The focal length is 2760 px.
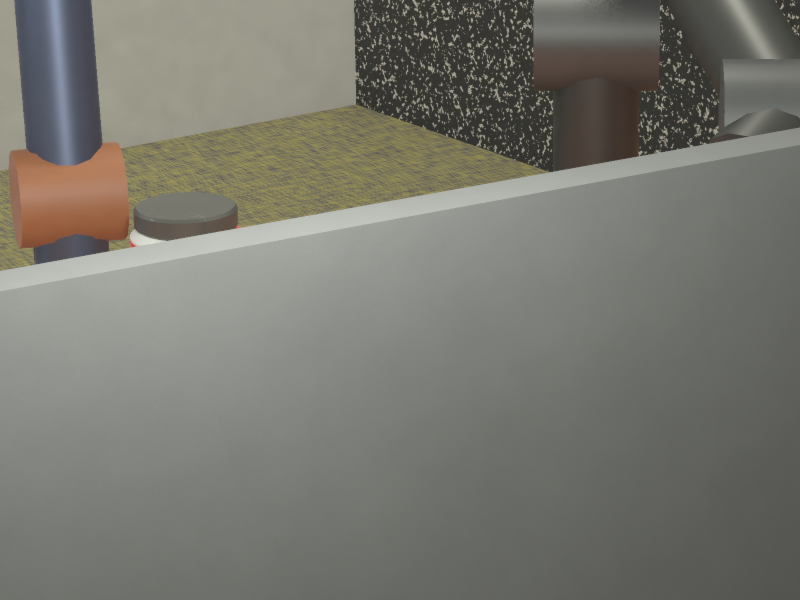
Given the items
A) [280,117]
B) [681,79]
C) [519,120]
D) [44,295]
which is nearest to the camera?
[44,295]

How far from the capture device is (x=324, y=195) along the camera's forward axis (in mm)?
5284

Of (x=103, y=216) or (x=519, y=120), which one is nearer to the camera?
(x=103, y=216)

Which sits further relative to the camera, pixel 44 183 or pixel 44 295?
pixel 44 183

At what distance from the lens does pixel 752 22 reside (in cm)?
193.6

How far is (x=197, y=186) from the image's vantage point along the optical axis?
210.91 inches

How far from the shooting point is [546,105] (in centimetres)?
538.2

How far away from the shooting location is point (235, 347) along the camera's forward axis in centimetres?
93.3

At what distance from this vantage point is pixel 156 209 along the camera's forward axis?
73.35 inches

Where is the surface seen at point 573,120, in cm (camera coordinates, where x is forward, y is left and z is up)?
(218.0, -13.7, 14.2)

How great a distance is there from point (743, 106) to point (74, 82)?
464 mm

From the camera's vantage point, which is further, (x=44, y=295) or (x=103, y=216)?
(x=103, y=216)

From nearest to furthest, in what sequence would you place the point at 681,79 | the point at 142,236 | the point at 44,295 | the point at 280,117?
1. the point at 44,295
2. the point at 142,236
3. the point at 681,79
4. the point at 280,117

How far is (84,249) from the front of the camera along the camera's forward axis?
76.72 inches

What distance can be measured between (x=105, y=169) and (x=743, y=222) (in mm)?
966

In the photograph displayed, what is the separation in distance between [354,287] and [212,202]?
3.066ft

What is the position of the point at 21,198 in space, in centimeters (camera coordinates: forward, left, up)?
(191.8, 26.3, 7.0)

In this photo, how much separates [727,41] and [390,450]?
1015mm

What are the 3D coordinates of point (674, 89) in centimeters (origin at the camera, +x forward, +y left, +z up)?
(504.9, -50.2, 38.5)

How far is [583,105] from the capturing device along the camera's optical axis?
7.126 feet

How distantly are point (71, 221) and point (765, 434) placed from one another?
0.95m

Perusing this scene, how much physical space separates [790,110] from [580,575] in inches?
34.82

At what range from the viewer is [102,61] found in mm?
5559
